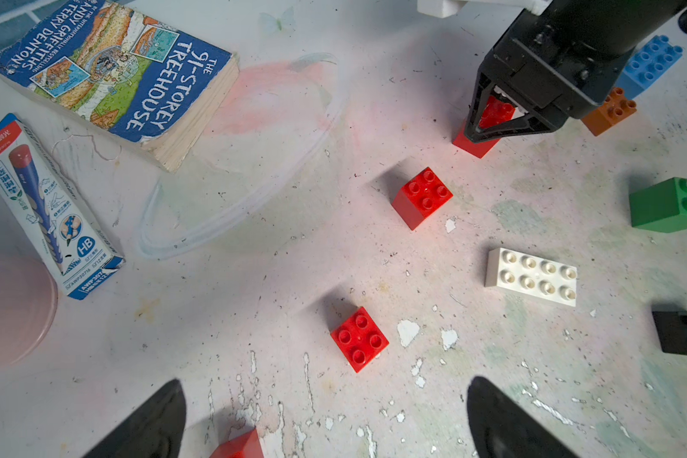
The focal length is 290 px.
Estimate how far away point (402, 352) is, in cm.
24.3
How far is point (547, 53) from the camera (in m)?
0.161
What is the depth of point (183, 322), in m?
0.253
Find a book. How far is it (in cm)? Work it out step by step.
Position in the image: (124, 72)
Edge pixels: (37, 24), (210, 117)
Apparent size = sqrt((210 - 37)^2 + (117 - 24)^2) = 196 px
Actual size: about 20.0 cm
Depth = focal length * actual size / apparent size = 290 * 20.0 / 196 = 29.6 cm
